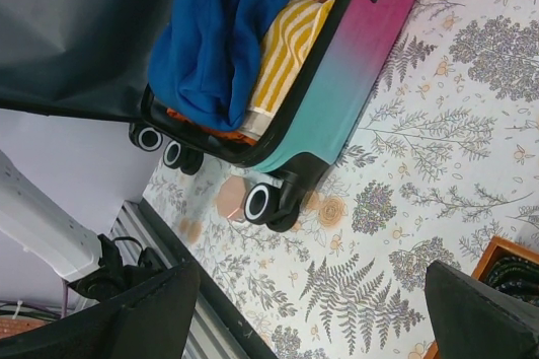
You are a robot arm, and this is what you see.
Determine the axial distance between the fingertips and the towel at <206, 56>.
13.9 in.
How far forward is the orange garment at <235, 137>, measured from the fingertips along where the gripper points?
13.8 in.
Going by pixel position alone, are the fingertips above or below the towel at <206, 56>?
Below.
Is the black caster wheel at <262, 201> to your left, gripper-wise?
Yes.
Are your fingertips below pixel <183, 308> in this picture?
No.
